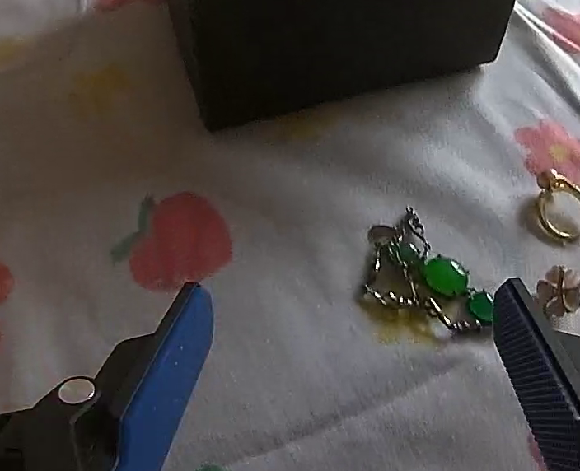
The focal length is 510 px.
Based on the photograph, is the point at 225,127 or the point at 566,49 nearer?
the point at 225,127

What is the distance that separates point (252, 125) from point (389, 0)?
0.065 metres

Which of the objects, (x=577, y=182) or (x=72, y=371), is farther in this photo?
(x=577, y=182)

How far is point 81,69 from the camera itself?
0.651 ft

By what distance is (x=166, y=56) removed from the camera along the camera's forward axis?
202mm

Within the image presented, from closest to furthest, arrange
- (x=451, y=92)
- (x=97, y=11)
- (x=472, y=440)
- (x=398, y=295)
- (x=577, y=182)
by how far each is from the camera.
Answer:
(x=472, y=440), (x=398, y=295), (x=577, y=182), (x=451, y=92), (x=97, y=11)

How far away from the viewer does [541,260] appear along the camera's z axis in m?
0.148

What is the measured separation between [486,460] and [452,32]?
0.485 feet

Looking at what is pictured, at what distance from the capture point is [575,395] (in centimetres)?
7.2

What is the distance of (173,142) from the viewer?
0.576 ft

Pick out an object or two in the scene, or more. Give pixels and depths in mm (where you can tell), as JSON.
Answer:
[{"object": "black cardboard box", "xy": [355, 29], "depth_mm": 157}, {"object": "floral bedspread", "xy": [25, 128], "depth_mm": 181}, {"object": "green-stone pendant", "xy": [425, 284], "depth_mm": 145}, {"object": "gold ring", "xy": [561, 210]}, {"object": "small flower earring", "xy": [561, 290], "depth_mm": 136}]

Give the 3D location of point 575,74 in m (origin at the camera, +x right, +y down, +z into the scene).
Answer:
(0.130, -0.071, 0.197)

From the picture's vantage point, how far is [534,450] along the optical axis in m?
0.117

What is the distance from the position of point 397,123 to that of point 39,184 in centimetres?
13.3

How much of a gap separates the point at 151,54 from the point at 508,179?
0.504ft

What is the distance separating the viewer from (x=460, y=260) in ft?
0.491

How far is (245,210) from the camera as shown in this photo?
160 mm

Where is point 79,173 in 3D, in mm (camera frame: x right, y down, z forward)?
(-75, -20, 169)
